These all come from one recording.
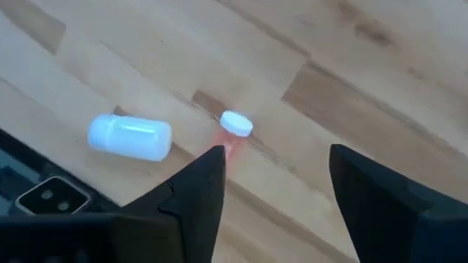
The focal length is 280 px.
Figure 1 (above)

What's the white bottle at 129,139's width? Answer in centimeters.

3.4 cm

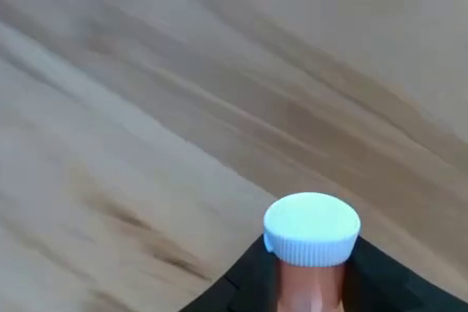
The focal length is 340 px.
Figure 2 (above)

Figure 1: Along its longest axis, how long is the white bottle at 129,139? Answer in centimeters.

6.7 cm

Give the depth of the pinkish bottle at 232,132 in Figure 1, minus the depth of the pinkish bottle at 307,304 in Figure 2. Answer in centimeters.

13.7 cm

